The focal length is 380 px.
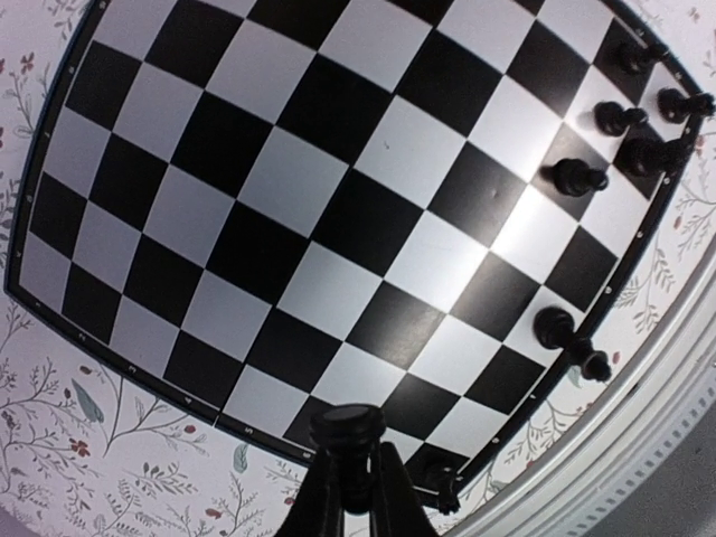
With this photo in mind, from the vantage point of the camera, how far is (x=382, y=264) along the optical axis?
0.148 metres

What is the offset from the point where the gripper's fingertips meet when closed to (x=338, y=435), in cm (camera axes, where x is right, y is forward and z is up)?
(-0.4, -2.0, 1.6)

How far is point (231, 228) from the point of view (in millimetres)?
142

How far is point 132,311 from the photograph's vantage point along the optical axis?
5.94 inches

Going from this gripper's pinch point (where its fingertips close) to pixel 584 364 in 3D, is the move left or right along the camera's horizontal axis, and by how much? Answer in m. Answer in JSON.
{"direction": "right", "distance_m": 0.086}

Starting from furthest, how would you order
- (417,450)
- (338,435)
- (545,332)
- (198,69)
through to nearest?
(417,450)
(545,332)
(198,69)
(338,435)

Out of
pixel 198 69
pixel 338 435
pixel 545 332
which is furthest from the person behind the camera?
pixel 545 332

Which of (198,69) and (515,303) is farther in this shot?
(515,303)

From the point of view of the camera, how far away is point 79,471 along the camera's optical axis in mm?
204

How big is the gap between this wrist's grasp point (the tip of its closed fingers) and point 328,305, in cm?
6.9

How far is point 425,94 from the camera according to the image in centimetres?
13.0

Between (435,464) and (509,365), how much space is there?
0.221ft

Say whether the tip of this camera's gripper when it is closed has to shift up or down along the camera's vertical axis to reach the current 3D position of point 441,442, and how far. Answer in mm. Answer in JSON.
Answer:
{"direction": "down", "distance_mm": 38}

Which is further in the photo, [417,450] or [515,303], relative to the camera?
[417,450]

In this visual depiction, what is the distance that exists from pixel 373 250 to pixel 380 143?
4.0cm

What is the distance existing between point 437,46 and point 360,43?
29mm

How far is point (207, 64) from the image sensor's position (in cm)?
12.4

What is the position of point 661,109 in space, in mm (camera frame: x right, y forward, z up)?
(145, 130, 73)

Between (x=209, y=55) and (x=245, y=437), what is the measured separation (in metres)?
0.172

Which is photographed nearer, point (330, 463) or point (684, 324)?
point (330, 463)

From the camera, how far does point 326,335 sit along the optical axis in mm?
156

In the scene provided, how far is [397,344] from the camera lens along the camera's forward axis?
0.158 m

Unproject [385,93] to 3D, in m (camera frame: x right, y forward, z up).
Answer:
(0.011, 0.130, 0.062)

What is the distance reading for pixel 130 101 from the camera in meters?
0.126

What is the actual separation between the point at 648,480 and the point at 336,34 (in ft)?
1.268

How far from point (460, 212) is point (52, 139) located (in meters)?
0.180

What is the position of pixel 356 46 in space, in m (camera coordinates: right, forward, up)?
(0.000, 0.124, 0.079)
